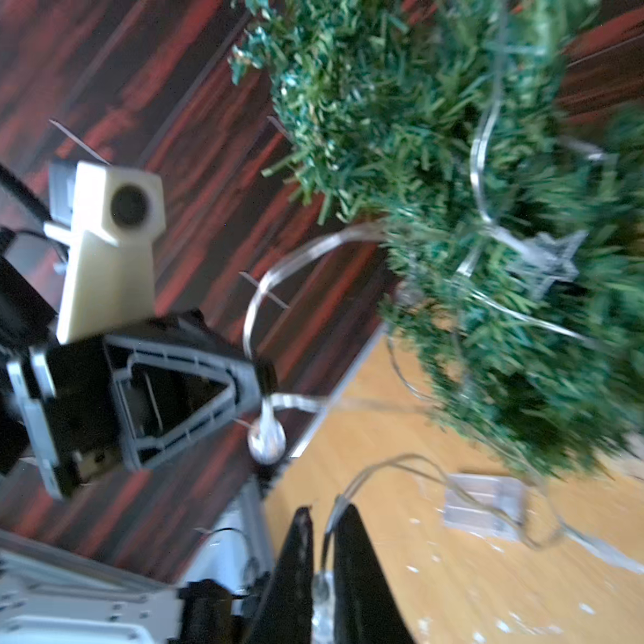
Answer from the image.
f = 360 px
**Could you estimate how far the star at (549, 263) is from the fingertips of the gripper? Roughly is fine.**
Around 14 cm.

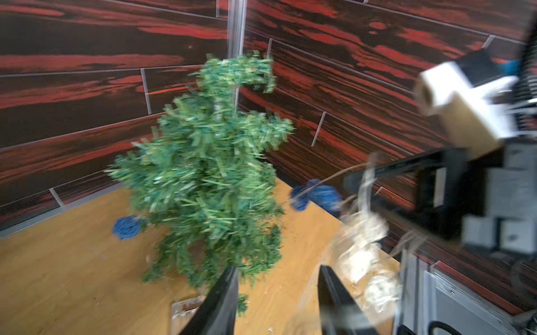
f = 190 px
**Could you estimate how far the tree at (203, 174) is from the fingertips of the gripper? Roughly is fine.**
Around 16 cm.

